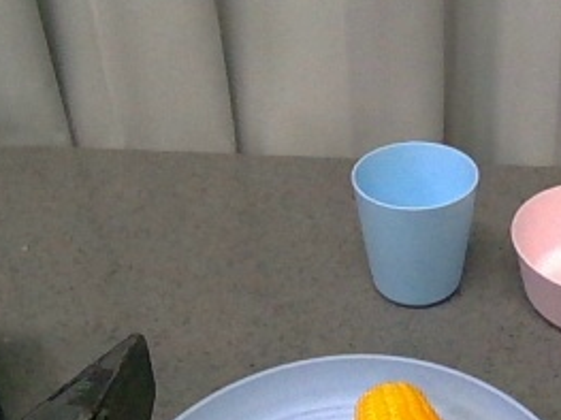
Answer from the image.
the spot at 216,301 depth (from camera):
22 in
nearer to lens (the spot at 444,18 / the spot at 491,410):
The spot at 491,410
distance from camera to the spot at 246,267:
23 in
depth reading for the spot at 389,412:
16 in
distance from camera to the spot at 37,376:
21 in
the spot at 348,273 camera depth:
23 in
